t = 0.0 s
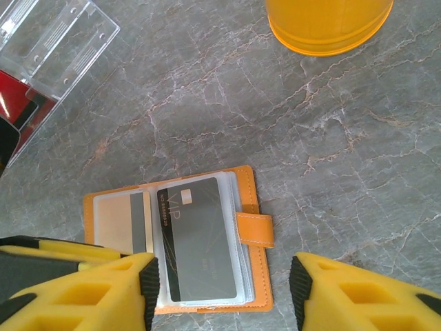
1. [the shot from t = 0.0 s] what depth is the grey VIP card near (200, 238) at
20.0 centimeters
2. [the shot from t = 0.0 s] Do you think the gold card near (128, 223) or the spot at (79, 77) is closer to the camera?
The gold card near (128, 223)
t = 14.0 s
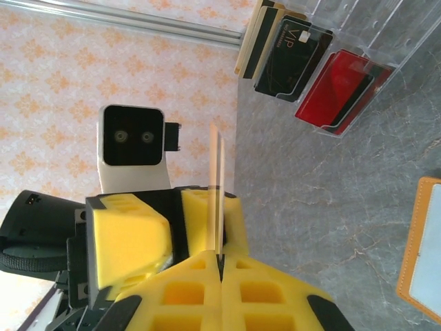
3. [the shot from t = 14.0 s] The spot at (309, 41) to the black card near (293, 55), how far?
2.1 centimeters
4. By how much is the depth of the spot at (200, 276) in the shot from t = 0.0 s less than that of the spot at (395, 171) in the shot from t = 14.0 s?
5.2 centimeters
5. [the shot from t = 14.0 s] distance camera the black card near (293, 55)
29.4 centimeters
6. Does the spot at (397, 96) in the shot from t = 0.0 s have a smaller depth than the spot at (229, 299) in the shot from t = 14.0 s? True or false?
False
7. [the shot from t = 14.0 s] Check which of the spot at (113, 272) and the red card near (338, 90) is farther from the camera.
The red card near (338, 90)
